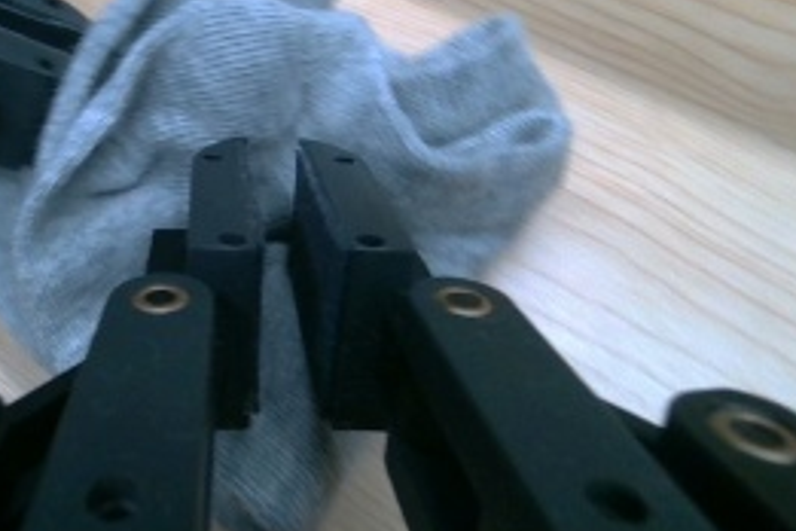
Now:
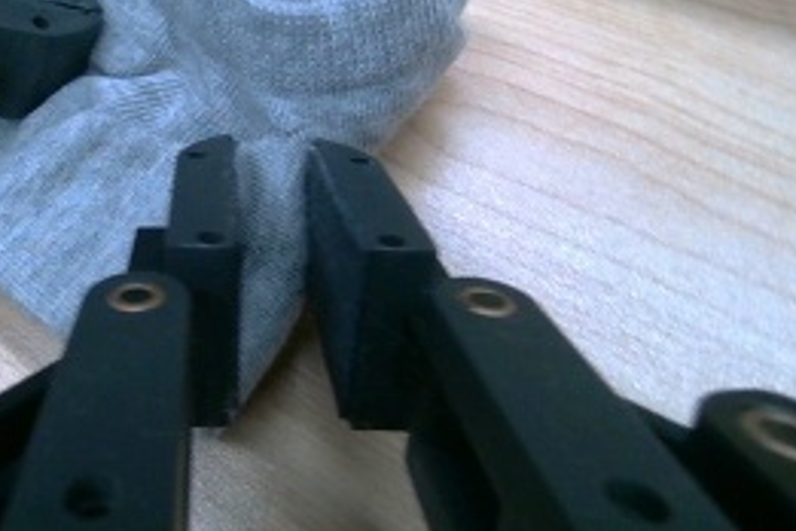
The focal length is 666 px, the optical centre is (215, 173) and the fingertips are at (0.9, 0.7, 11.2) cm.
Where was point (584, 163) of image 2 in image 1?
[579, 248]
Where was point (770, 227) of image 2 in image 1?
[752, 329]
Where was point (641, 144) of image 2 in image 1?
[634, 235]
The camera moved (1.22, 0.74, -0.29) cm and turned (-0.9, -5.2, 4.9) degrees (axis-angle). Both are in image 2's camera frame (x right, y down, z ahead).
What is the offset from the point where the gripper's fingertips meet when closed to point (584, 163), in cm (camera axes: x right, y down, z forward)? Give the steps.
Match in image 1: (579, 248)
Lens distortion: small
With the camera's turn undone = (579, 248) rotated by (0.9, 5.2, -4.9) degrees = (666, 206)
Disparity in x = 666 - 584 = 82 px
Pixels from centre = 666 - 215 = 451 px
Depth = (focal length * move right - pixels from centre * move ahead) / disparity = (666 * 1.22 - 451 * (-0.29)) / 82 = (812.52 - (-130.79)) / 82 = 943.31 / 82 = 11.5 cm
Right of the camera = (x - centre x) * depth / focal length = (584 - 215) * 11.5 / 666 = 6.4 cm
Down from the camera = (y - centre y) * depth / focal length = (163 - 173) * 11.5 / 666 = -0.2 cm
From the fingertips = (right, down, depth) - fingertips = (6.4, -0.2, 11.5) - (0.9, 0.7, 11.2) = (5.5, -0.9, 0.3) cm
Is that point where the fingertips would close? no
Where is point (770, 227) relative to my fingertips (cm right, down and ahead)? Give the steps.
Match in image 1: (752, 329)
Lens distortion: small
With the camera's turn undone = (752, 329) rotated by (0.9, 5.2, -4.9) degrees = (870, 278)
Disparity in x = 870 - 770 = 100 px
Pixels from centre = 870 - 215 = 655 px
Depth = (focal length * move right - pixels from centre * move ahead) / disparity = (666 * 1.22 - 655 * (-0.29)) / 100 = (812.52 - (-189.95)) / 100 = 1002.47 / 100 = 10.0 cm
Right of the camera = (x - centre x) * depth / focal length = (770 - 215) * 10.0 / 666 = 8.3 cm
Down from the camera = (y - centre y) * depth / focal length = (227 - 173) * 10.0 / 666 = 0.8 cm
From the fingertips = (right, down, depth) - fingertips = (8.3, 0.8, 10.0) - (0.9, 0.7, 11.2) = (7.4, 0.1, -1.2) cm
Is that point where the fingertips would close? no
